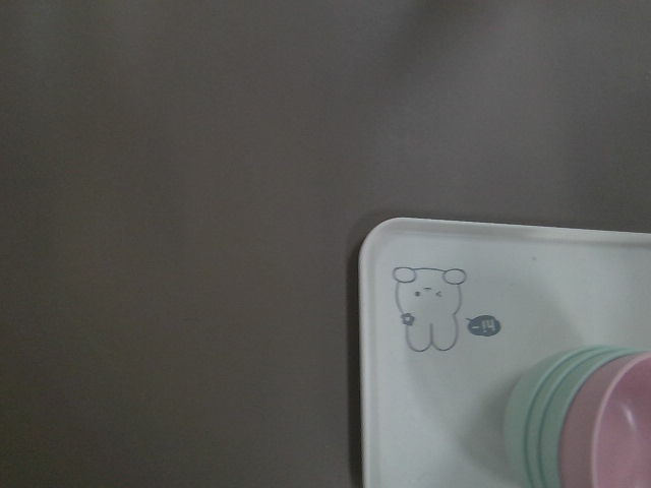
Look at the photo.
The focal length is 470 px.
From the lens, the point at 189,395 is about 0.314 m away.
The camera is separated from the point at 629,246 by 0.407 m.
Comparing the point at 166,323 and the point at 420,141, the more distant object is the point at 420,141.
